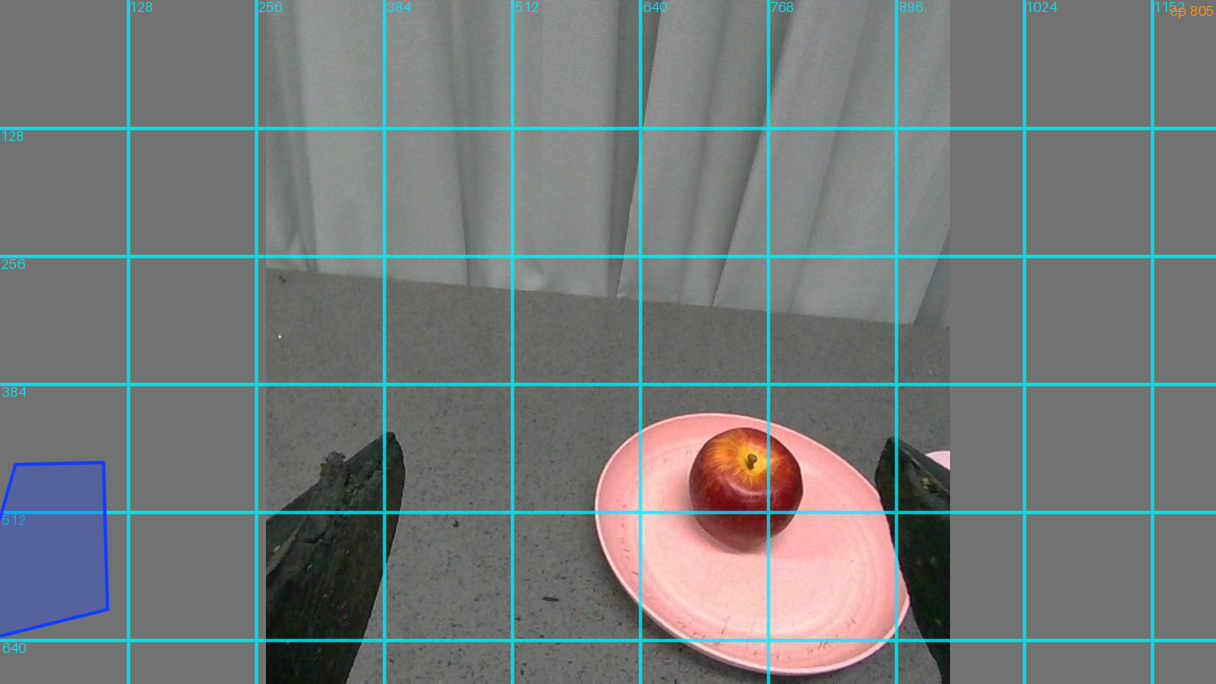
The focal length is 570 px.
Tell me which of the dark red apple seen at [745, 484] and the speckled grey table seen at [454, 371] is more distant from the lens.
the speckled grey table
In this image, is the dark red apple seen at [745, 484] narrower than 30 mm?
no
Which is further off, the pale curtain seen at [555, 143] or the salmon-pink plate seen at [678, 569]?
the pale curtain
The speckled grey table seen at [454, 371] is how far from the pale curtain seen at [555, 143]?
283 mm
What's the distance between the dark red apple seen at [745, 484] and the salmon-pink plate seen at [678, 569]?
79 mm
